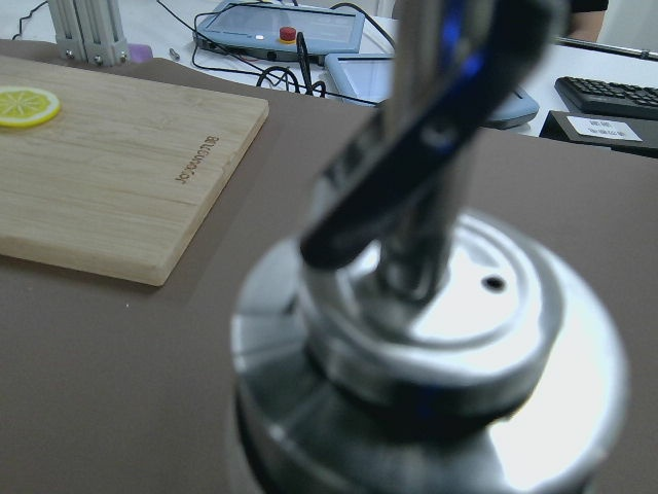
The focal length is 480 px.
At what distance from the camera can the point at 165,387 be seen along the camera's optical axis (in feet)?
0.791

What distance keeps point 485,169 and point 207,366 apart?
0.300 meters

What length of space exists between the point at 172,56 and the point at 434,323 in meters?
0.845

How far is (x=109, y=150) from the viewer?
36.9cm

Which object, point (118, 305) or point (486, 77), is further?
point (118, 305)

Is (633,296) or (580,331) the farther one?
(633,296)

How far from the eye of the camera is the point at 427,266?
10.7 cm

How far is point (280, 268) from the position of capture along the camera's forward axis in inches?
5.77

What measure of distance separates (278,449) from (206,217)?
10.20 inches

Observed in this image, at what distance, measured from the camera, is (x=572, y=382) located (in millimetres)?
114

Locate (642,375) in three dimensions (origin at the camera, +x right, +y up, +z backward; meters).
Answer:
(0.180, -0.075, -0.273)

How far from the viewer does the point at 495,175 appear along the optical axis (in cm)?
42.1

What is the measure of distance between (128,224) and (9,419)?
0.129 metres

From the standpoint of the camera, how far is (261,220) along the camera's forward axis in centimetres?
34.6

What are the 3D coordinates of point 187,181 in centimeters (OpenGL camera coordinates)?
(-10.4, 4.7, -34.8)

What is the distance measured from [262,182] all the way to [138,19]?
76.0cm

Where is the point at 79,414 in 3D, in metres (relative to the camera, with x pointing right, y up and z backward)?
(-0.120, -0.081, -0.226)

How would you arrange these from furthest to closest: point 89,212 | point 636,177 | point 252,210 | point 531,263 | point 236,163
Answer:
point 636,177 > point 236,163 > point 252,210 > point 89,212 > point 531,263

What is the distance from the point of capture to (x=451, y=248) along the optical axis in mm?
110

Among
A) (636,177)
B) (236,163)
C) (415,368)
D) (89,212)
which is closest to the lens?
(415,368)

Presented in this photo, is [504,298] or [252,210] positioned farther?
[252,210]

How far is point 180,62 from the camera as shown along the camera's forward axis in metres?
0.804

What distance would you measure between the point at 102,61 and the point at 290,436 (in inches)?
20.45
